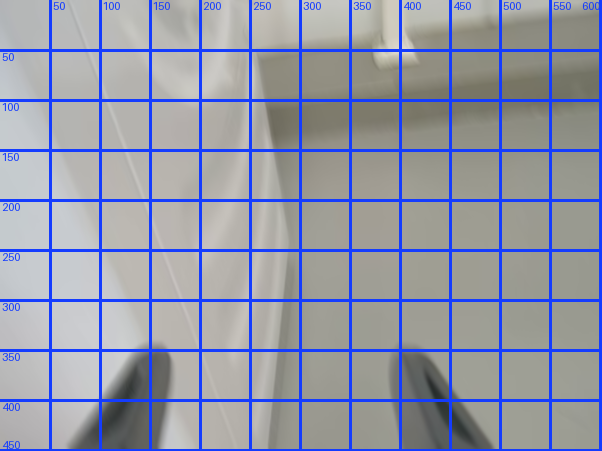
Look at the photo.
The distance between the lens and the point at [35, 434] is 28.9 centimetres.
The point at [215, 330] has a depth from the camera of 34.0 centimetres.
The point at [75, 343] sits 23.9 centimetres from the camera.
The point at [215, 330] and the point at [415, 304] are 33.0 centimetres apart.
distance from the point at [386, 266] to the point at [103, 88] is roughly 50.0 centimetres
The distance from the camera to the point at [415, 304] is 61.7 centimetres.
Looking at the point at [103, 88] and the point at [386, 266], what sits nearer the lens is the point at [103, 88].
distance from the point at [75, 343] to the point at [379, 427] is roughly 34.1 centimetres
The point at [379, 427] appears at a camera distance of 50.1 centimetres.
